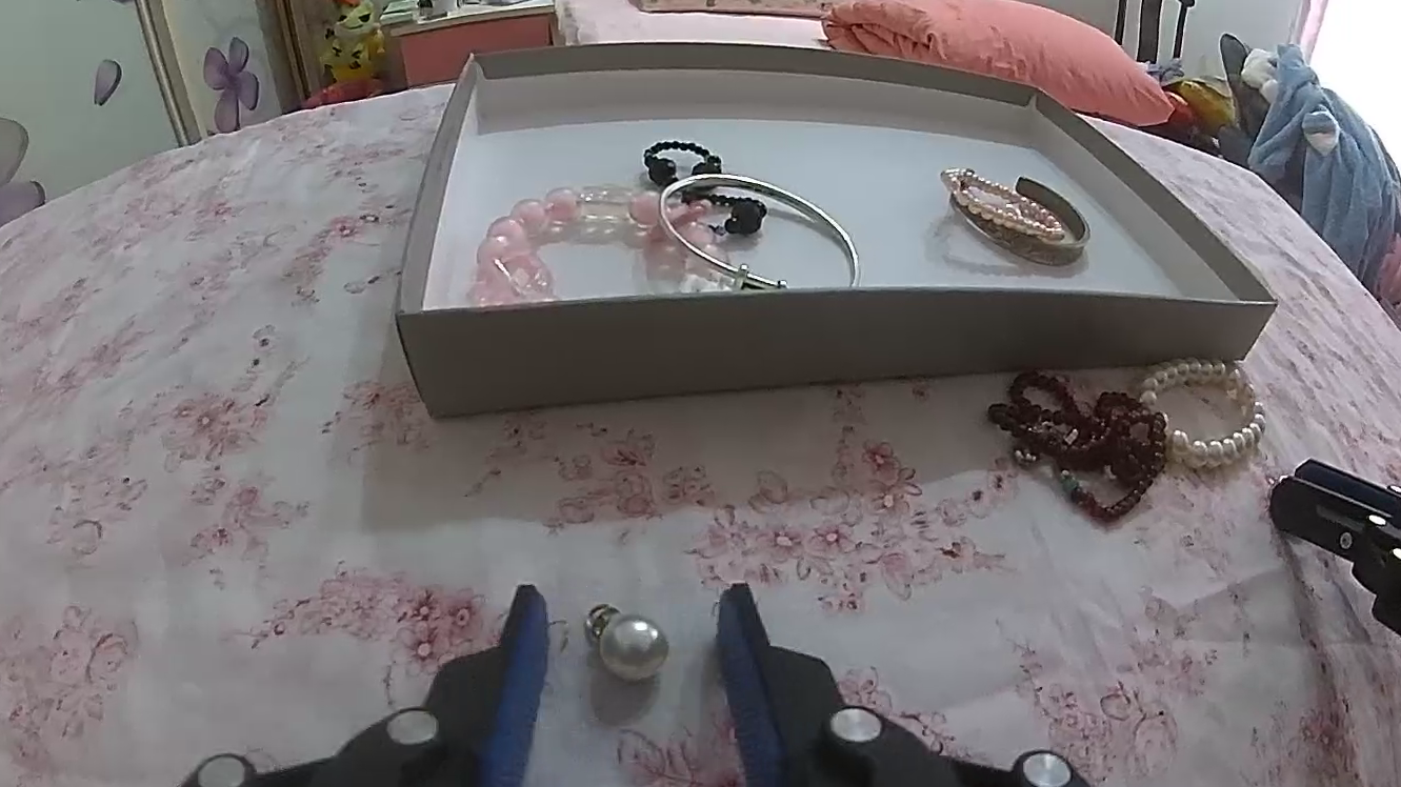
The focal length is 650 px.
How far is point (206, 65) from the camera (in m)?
1.12
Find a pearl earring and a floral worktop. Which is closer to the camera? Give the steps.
Pearl earring: at (633, 649), depth: about 11.6 cm
Floral worktop: at (108, 499), depth: about 14.4 cm
Comparison: 11.6 < 14.4
Closer to the camera: pearl earring
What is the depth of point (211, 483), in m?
0.15
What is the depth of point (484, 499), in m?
0.15
